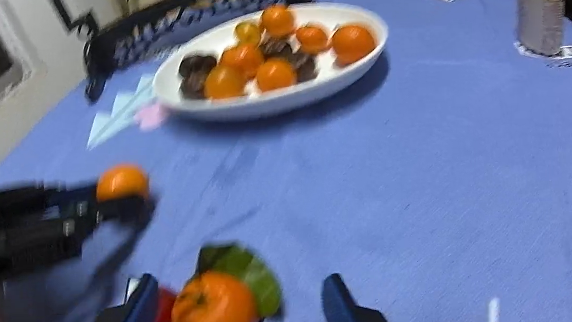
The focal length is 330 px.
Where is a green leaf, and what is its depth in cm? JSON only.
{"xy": [234, 261], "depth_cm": 16.0}
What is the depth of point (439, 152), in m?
0.191
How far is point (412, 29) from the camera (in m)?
0.326
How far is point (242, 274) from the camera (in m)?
0.156
